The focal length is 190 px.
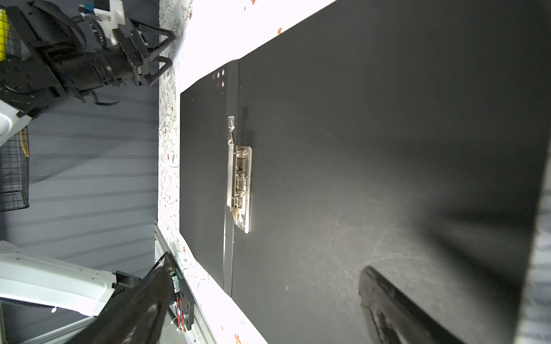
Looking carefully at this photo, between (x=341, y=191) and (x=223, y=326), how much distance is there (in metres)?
0.290

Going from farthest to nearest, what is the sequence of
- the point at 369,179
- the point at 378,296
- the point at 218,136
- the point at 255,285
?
the point at 218,136
the point at 255,285
the point at 369,179
the point at 378,296

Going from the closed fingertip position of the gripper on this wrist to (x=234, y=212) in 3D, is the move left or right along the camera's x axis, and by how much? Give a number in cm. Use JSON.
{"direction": "left", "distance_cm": 3.9}

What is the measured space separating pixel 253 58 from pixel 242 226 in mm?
188

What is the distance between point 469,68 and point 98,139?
77.0cm

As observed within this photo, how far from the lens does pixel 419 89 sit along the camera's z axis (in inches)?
4.15

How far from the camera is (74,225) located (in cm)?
57.6

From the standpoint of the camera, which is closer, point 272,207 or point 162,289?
point 162,289

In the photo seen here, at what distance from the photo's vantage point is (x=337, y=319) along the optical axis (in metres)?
0.147

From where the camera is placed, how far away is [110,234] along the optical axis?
25.07 inches

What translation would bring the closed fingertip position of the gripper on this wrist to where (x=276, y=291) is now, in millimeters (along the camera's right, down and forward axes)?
(12, 70, 106)

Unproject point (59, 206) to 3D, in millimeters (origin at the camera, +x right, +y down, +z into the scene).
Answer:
(-587, 104, 550)

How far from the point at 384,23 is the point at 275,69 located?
3.88 inches

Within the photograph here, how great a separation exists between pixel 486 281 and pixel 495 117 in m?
0.069

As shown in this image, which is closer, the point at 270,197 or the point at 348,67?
the point at 348,67

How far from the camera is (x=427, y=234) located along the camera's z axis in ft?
0.341

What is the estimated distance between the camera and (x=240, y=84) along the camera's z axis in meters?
0.242

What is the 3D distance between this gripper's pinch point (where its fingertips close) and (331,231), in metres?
0.075

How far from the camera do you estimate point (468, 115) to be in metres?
0.091

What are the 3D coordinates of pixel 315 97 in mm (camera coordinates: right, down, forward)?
(40, -54, 157)

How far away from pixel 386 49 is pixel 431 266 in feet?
0.389

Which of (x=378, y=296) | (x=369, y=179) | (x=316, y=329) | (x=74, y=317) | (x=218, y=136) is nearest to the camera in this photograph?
(x=378, y=296)

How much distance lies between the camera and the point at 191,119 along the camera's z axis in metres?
0.382

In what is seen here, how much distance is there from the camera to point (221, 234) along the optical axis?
290 millimetres

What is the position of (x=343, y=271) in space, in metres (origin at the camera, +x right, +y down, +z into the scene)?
(0.057, 0.071, 0.142)

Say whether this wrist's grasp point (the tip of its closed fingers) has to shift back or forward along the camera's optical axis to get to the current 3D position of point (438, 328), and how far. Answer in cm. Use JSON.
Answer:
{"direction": "back", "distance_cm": 3.4}

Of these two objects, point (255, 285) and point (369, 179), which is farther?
point (255, 285)
